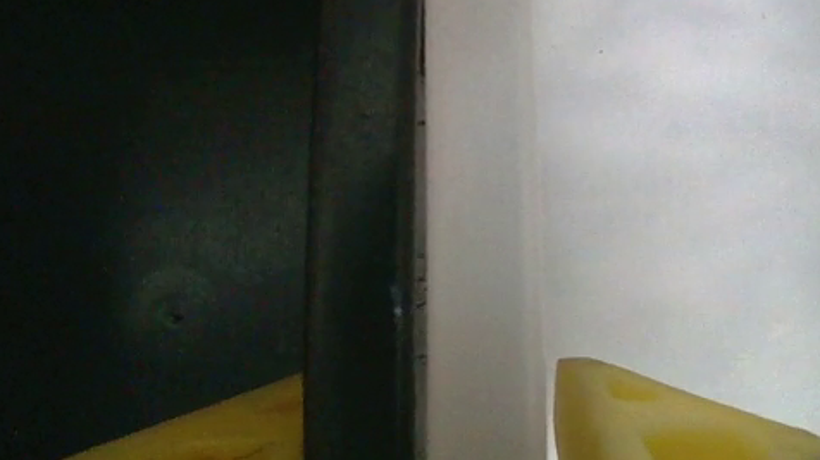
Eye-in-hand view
**Question:** If the centre marker had to be moved to sit on the white bin at [748, 167], should the marker go left or right?
**Answer:** Right

**Question:** Suppose the picture is rotated 270 degrees clockwise. Is the black bin at [111, 167] then in the bottom or top half?
**Answer:** Bottom

